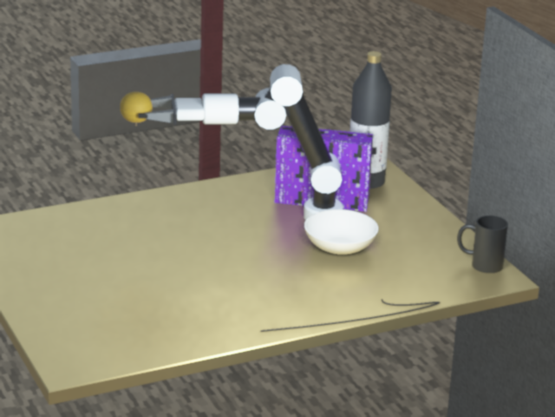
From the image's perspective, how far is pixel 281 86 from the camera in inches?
136.04

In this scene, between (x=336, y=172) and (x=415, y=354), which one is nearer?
(x=336, y=172)

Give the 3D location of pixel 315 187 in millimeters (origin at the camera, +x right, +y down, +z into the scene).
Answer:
(81, -46, 3564)

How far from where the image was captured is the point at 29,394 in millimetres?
4518

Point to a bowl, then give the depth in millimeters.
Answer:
(341, 230), 3569 millimeters

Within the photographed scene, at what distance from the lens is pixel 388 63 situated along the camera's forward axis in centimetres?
674.8

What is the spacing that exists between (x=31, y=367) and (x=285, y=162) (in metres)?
0.840

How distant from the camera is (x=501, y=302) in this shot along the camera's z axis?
3377mm

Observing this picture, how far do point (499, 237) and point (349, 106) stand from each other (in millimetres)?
2977

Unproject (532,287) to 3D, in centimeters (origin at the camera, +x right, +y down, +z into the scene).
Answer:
(52.3, 16.1, 340.0)

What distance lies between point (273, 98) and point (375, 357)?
1.469 m

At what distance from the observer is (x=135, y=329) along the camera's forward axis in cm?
319.6

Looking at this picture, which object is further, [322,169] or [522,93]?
[522,93]

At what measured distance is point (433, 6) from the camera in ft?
24.016

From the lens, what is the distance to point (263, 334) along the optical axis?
10.494ft

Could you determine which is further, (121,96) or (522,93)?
(121,96)

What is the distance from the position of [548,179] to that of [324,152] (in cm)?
58.6

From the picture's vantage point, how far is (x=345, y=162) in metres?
3.628
